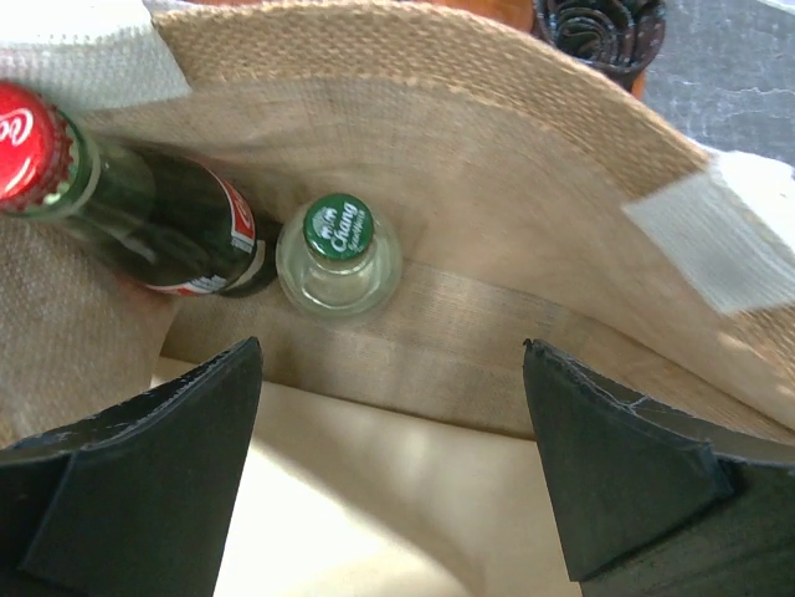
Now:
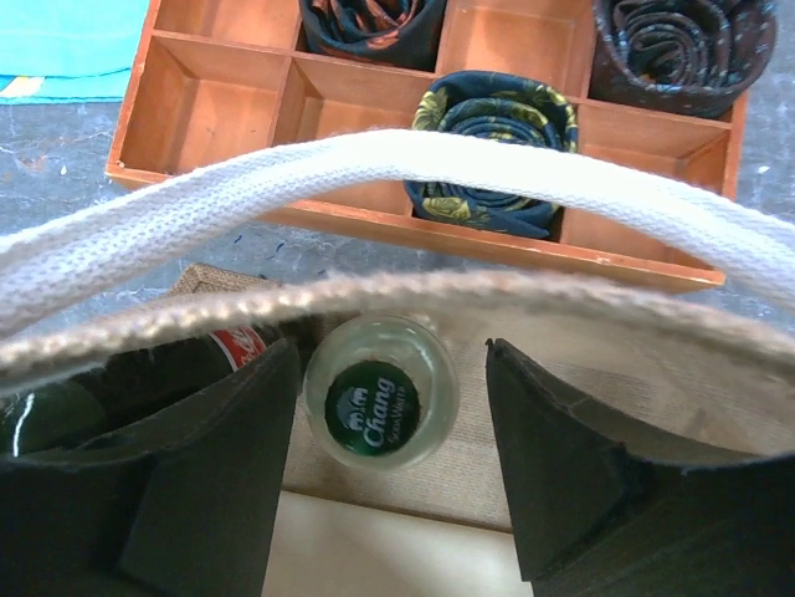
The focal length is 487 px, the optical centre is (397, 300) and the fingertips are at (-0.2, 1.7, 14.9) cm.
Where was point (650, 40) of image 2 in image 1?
[575, 28]
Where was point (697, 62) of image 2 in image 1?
[610, 51]
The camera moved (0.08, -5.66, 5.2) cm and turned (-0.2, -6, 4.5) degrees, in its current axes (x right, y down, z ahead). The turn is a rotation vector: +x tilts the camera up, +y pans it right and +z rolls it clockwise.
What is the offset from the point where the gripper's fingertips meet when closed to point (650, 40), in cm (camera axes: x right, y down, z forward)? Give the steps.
Match in image 1: (575, 28)
Lens distortion: small
Without the rotation = (575, 28) rotated by (0.2, 6, -4.5) degrees = (612, -2)
Disparity in y = -2 − 40 = -42 px
Pixels from centre = -2 − 300 = -302 px
Depth = (focal length × move down − pixels from centre × move ahead) ÷ disparity = (487 × (-5.66) − (-302) × 5.2) ÷ (-42) = (-2756.42 − (-1570.4)) ÷ (-42) = -1186.02 ÷ (-42) = 28.2 cm
Right of the camera ≈ 14.8 cm
Down from the camera ≈ -15.2 cm
Offset = (right, down, depth) − fingertips = (14.8, -15.2, 28.2) − (-0.2, 1.7, 14.9) = (15.0, -16.9, 13.3) cm
Is that point where the fingertips would close? no
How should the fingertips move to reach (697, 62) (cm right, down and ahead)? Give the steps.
Match in image 1: (610, 51)
Lens distortion: small
Without the rotation = (610, 51) rotated by (0.2, 6, -4.5) degrees = (652, 17)
Disparity in x = 652 − 697 = -45 px
Pixels from centre = 652 − 397 = 255 px
Depth = (focal length × move right − pixels from centre × move ahead) ÷ disparity = (487 × 0.08 − 255 × 5.2) ÷ (-45) = (38.96 − 1326) ÷ (-45) = -1287.04 ÷ (-45) = 28.6 cm
Right of the camera ≈ 17.9 cm
Down from the camera ≈ -14.2 cm
Offset = (right, down, depth) − fingertips = (17.9, -14.2, 28.6) − (-0.2, 1.7, 14.9) = (18.1, -15.9, 13.7) cm
Is that point where the fingertips would close? no
